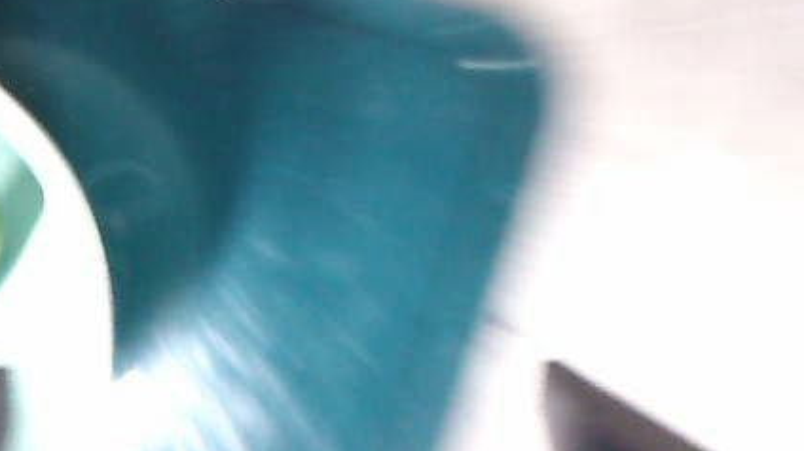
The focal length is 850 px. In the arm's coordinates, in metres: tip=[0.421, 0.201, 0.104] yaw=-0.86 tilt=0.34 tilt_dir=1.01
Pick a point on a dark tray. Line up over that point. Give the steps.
Dark tray: at (292, 139)
Going straight down, the gripper lands at: (312, 295)
Offset right in the picture ≈ -0.005 m
Offset up in the picture ≈ 0.036 m
Picture right, in the arm's axes = (cos(yaw), sin(yaw)) = (cos(-0.86), sin(-0.86)) = (0.652, -0.758)
Picture up, in the arm's axes = (-sin(yaw), cos(yaw)) = (0.758, 0.652)
Move = offset right × picture right + offset up × picture up = -0.005 × (0.652, -0.758) + 0.036 × (0.758, 0.652) = (0.024, 0.027) m
New position = tip + move = (0.421, 0.201) + (0.024, 0.027) = (0.445, 0.228) m
Distance to move = √(0.024² + 0.027²) = 0.036 m
Lined up before moving (within 0.02 m)? 0.036 ≥ 0.02, so no
